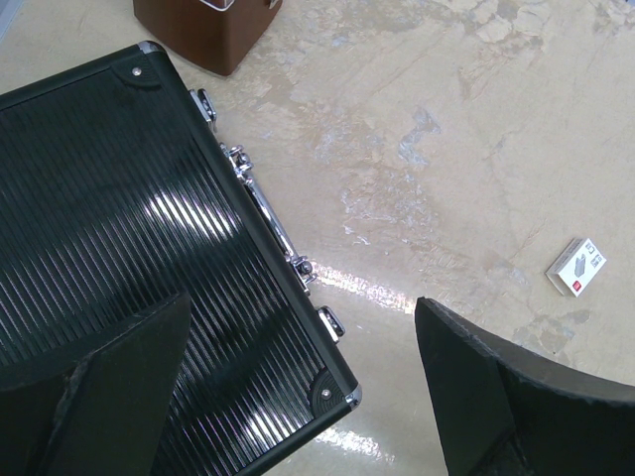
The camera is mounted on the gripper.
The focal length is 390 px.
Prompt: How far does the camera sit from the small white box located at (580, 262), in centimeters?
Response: 36.9 cm.

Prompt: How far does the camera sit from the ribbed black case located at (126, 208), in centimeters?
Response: 24.7 cm.

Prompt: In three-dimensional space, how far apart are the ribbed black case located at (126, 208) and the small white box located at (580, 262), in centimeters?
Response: That's roughly 39.6 cm.

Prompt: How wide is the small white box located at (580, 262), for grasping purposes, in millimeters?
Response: About 34 mm across.

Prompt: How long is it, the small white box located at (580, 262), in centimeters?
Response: It measures roughly 5.7 cm.

